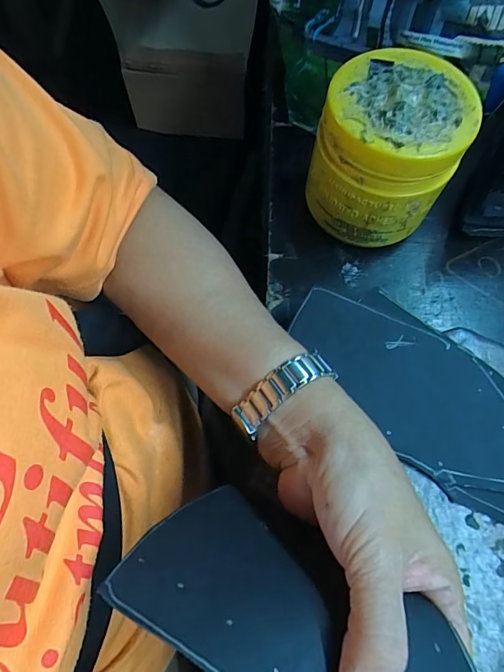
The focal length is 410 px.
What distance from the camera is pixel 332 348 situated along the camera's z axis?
26.7 cm

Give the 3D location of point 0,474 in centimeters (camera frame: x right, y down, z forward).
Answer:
(-8.9, 4.9, 14.6)

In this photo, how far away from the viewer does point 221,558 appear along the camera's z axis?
0.184 meters

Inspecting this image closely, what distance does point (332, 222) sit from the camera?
0.299 metres

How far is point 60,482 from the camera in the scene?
6.78 inches

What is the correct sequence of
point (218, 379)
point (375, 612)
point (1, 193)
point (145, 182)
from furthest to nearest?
point (145, 182) → point (218, 379) → point (1, 193) → point (375, 612)

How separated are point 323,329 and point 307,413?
8.0cm

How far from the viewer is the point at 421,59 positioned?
0.824ft

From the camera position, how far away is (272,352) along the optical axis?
0.219m

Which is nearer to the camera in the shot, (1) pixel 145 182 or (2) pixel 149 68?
(1) pixel 145 182

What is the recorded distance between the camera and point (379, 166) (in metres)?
0.238

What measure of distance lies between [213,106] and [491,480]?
563 mm

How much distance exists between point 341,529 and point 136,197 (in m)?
0.212

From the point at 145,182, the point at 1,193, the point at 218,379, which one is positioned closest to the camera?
the point at 1,193

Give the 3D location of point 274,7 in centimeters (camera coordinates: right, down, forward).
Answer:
(1.7, -25.7, 32.2)

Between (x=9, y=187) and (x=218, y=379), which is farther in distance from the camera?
(x=218, y=379)

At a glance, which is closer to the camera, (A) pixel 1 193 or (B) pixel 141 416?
(A) pixel 1 193

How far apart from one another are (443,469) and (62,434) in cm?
21.0

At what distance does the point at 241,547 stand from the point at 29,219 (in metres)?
0.177

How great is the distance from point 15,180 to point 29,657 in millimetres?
199

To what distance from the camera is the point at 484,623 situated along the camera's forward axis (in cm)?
22.5

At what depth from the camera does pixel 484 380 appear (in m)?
0.255

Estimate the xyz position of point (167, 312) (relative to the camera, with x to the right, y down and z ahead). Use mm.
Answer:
(-50, -14, 241)
